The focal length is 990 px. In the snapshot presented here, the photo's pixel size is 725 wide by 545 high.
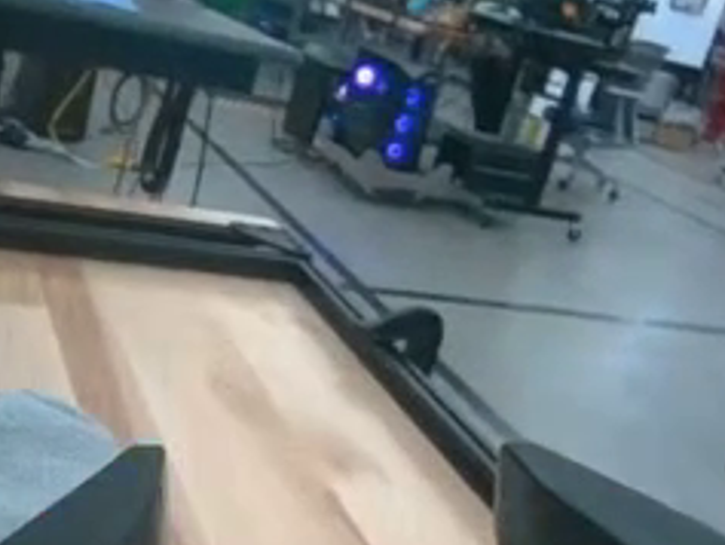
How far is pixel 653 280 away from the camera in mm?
5085

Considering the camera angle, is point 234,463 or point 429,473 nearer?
point 234,463

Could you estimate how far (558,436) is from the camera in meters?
3.045

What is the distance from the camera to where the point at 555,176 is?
5680mm

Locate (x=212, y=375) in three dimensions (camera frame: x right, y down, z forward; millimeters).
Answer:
(-99, 67, 643)

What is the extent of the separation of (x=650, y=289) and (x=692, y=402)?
1361 mm

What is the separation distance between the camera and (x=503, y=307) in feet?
13.380

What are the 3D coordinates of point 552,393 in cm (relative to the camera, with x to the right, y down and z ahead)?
(60.9, 39.9, 334.3)

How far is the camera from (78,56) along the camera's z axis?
1.122 meters

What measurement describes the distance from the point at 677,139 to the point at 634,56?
1043 millimetres

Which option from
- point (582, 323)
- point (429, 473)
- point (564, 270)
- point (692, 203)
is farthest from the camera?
point (692, 203)

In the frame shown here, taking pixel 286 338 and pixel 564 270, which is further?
pixel 564 270

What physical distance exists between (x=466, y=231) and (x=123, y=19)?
3989mm

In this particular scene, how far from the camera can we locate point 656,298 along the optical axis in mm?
4793

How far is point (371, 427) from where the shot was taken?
2.095 ft

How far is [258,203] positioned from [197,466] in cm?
397.0

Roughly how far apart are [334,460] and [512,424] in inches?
99.73

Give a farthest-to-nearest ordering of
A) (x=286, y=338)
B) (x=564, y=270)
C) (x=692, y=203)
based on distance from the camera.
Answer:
(x=692, y=203)
(x=564, y=270)
(x=286, y=338)

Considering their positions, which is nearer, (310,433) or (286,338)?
(310,433)

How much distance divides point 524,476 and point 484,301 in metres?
3.986

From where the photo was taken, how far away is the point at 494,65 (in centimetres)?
533.1

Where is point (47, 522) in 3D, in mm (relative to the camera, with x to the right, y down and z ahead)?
(-27, 21, 82)

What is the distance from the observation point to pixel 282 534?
0.493 meters
